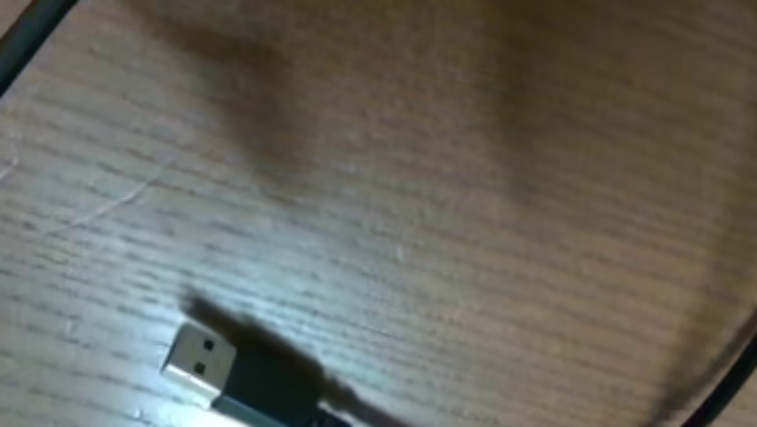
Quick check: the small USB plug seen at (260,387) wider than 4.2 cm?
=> no
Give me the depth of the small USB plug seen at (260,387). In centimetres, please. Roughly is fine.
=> 15 cm from the camera.
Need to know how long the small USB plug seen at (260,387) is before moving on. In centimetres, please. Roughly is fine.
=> It's 3 cm long.
